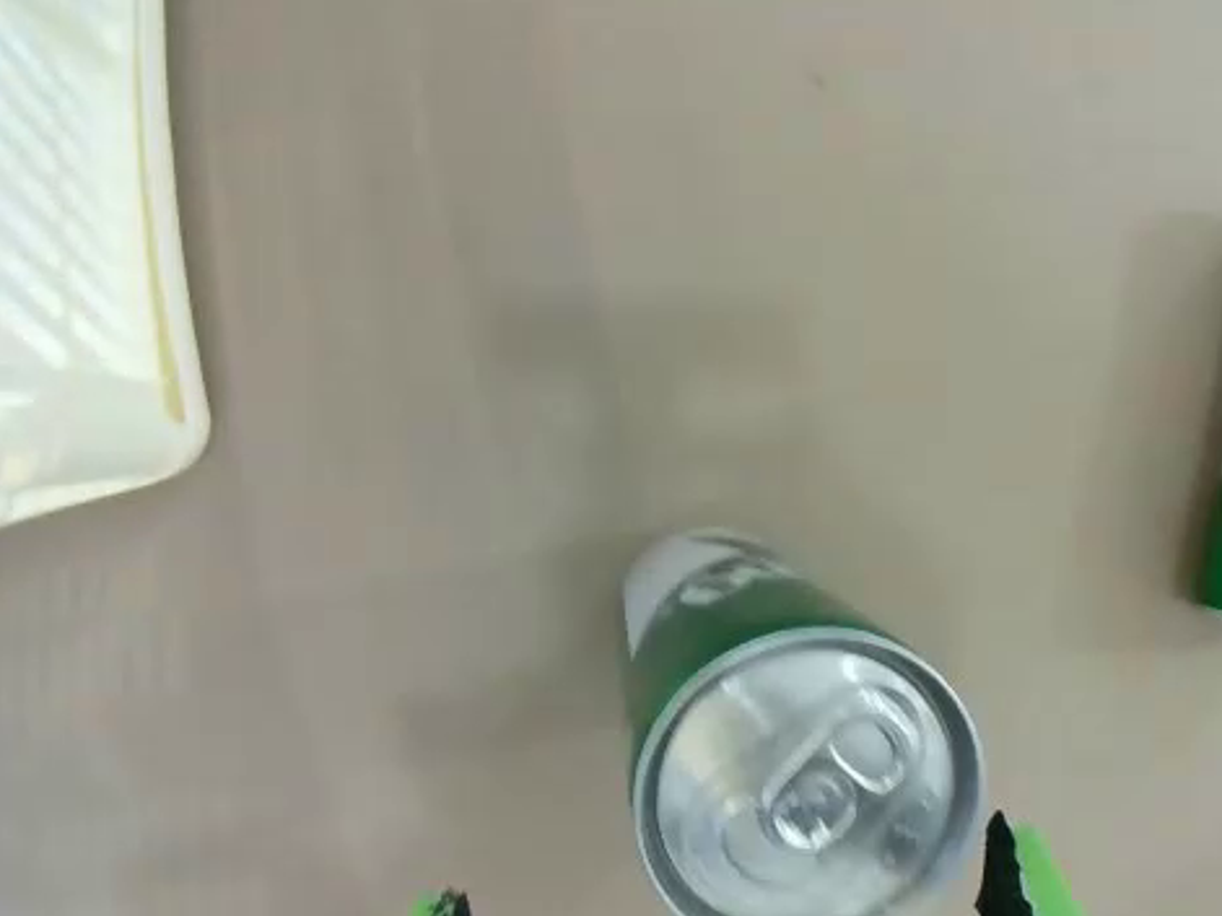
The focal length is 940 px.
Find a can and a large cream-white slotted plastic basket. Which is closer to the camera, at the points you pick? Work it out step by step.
Can: pixel (805, 771), depth ~ 12.8 cm
Large cream-white slotted plastic basket: pixel (32, 343), depth ~ 15.8 cm
Depths: 12.8 < 15.8
Closer to the camera: can
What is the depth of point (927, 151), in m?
0.248
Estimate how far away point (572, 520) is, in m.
0.249
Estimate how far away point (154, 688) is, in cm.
24.1
